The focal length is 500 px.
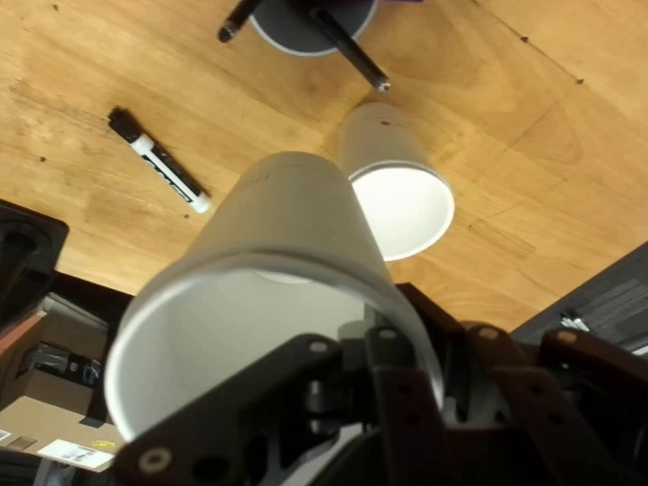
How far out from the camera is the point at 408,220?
368 millimetres

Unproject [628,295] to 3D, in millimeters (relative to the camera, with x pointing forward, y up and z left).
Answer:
(2085, -219, -1253)

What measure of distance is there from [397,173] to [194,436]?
27.4 cm

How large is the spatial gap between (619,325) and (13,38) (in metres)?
2.473

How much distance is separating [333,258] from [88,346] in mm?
1181

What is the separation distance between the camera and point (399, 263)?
1.865 feet

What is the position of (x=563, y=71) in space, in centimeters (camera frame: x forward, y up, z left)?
(41.4, 14.1, -19.7)

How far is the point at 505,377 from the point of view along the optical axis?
10.2 centimetres

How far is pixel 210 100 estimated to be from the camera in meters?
0.413

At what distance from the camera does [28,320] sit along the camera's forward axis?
114.0cm

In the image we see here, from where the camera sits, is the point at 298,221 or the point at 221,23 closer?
the point at 298,221

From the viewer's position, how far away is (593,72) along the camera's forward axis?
1.363 ft

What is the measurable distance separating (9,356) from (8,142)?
3.033 ft

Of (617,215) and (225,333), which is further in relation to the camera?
(617,215)

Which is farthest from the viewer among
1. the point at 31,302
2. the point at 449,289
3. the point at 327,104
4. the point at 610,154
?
the point at 31,302

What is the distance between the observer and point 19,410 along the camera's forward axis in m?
1.011

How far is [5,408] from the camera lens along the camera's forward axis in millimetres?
1003

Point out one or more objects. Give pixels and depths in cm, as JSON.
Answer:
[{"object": "marker pen", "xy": [163, 162], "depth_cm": 43.6}]
